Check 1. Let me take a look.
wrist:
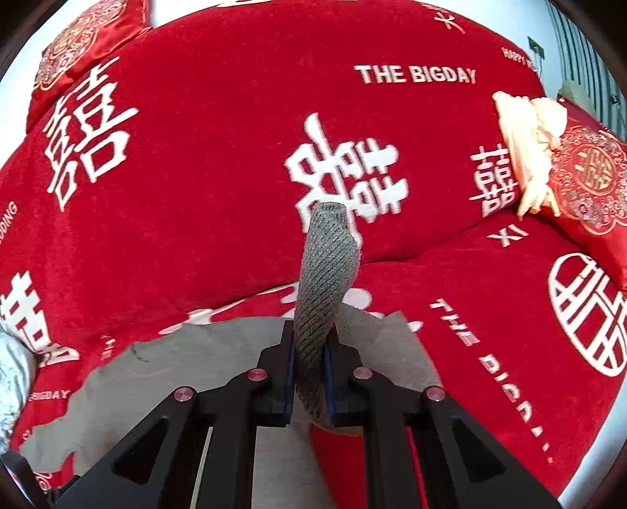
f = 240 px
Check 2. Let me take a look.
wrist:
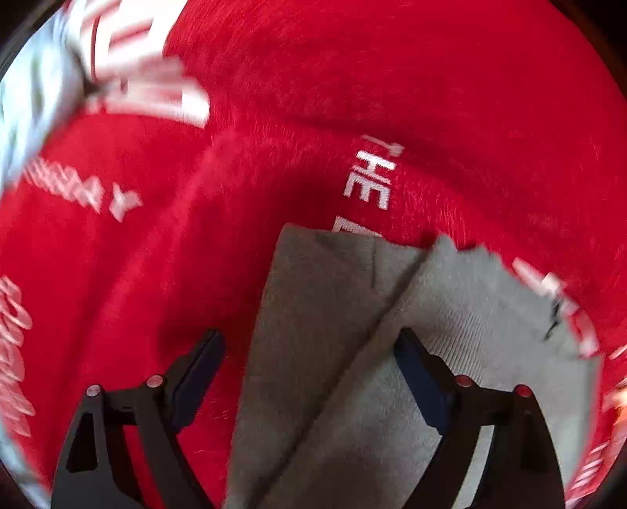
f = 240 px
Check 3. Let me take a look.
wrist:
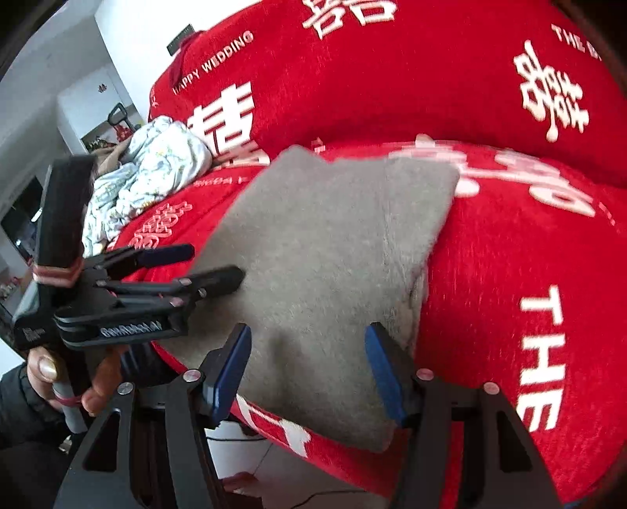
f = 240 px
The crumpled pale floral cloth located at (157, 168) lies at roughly 641 mm from the camera.
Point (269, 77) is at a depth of 490 mm.
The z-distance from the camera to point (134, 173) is 667 mm.
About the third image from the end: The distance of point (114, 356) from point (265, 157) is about 474 mm.
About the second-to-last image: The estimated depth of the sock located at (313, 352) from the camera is 106 mm.
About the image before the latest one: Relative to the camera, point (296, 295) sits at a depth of 115 mm.
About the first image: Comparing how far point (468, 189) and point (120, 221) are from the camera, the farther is point (468, 189).
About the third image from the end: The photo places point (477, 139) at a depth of 344 mm.
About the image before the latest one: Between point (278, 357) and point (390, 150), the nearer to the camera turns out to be point (278, 357).
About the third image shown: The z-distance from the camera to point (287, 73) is 455 mm.
